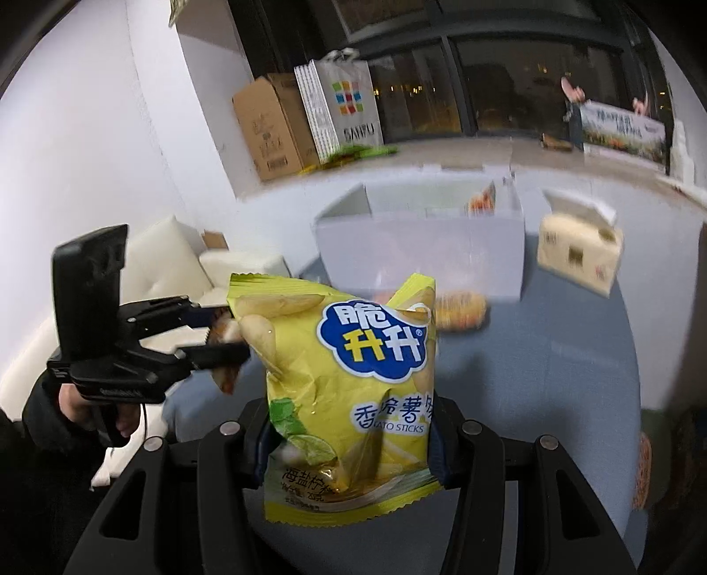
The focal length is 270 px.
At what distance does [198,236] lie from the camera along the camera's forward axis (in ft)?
4.315

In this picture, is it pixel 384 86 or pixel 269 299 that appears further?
pixel 384 86

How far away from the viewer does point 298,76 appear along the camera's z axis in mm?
671

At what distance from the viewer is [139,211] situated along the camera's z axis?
104.3 cm

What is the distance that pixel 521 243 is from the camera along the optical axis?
0.257m

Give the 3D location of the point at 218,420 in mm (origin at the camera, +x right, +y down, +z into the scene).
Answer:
(-160, 141, 286)

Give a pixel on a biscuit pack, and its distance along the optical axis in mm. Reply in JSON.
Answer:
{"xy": [459, 309], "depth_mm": 276}

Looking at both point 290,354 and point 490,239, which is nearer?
point 290,354

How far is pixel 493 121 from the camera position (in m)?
0.710

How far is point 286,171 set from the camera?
34.46 inches

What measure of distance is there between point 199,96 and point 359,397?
1.107 meters

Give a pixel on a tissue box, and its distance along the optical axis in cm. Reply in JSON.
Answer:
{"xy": [579, 252], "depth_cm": 26.4}

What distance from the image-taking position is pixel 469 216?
268 millimetres

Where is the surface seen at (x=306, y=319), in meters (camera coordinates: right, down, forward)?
(-0.013, 0.004, 0.088)

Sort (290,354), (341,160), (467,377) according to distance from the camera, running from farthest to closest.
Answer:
(341,160), (467,377), (290,354)

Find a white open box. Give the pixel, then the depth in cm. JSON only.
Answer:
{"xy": [420, 247], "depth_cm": 32.2}

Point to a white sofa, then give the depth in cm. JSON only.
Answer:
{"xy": [163, 261], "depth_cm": 108.1}

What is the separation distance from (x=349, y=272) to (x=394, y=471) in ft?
1.104

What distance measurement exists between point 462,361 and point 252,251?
998 mm

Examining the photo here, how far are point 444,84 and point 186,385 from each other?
3.844 ft

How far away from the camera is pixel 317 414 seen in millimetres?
75
